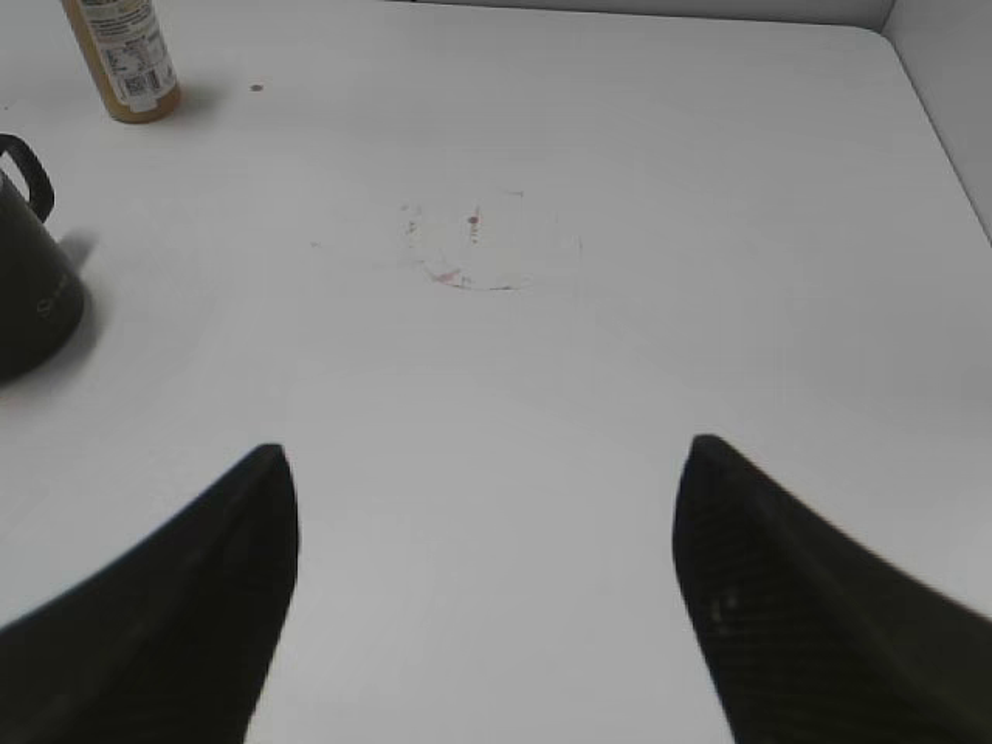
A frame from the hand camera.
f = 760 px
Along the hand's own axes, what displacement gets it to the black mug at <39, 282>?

8.4 inches to the left, 2.1 inches down and 10.1 inches forward

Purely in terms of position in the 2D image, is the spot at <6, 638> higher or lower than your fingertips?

lower

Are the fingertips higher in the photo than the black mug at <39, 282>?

no

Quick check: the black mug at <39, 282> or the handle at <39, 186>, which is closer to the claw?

black mug

